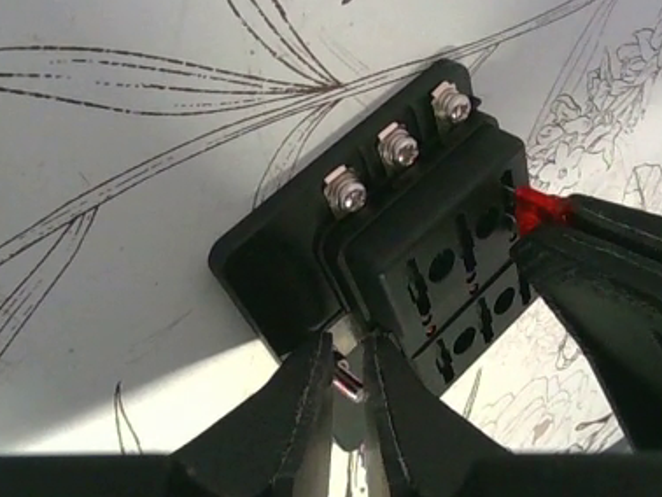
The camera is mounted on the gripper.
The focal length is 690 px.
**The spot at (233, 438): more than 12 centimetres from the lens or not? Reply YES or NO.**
NO

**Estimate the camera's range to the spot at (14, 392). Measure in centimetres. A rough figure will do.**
about 12 centimetres

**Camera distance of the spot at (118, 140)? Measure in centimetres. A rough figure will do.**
about 11 centimetres

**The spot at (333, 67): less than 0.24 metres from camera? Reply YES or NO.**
YES

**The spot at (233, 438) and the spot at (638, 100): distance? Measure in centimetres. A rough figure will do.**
about 18 centimetres

